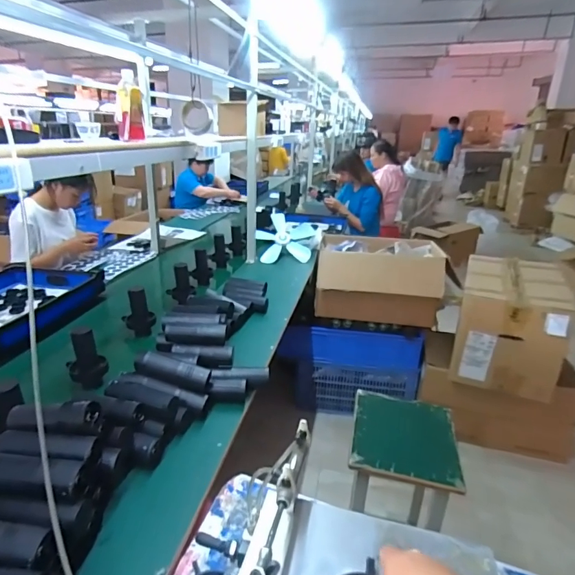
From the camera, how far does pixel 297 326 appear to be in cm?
209.0

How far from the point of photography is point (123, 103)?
113.7 cm

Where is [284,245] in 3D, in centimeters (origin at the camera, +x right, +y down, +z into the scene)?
(-2.3, -22.8, 227.4)

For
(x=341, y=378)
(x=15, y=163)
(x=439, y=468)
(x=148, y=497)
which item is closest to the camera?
(x=15, y=163)

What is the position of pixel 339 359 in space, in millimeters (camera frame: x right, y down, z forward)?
(254, 364, 2120)

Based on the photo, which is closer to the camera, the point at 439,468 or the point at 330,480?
the point at 439,468

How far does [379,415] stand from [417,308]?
0.943m

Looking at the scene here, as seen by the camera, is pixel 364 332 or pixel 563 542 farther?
pixel 364 332

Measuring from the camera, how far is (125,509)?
731 millimetres

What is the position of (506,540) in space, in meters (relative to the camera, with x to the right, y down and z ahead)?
(0.786, 0.916, 1.579)

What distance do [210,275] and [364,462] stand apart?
45.07 inches

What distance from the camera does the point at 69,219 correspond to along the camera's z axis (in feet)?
6.718

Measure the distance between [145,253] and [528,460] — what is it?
2.120 m

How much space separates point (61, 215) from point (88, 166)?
133.5 centimetres

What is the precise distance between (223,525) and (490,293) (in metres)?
1.398

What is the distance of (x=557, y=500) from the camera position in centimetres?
167.0

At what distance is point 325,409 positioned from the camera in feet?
7.283

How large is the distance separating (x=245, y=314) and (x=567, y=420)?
1.458m

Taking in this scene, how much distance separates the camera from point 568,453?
1.888 metres

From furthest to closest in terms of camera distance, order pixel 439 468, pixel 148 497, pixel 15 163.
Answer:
pixel 439 468 → pixel 148 497 → pixel 15 163

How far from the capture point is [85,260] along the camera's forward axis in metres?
2.072

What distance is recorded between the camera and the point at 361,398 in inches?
48.25

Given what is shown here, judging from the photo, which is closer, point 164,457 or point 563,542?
point 164,457
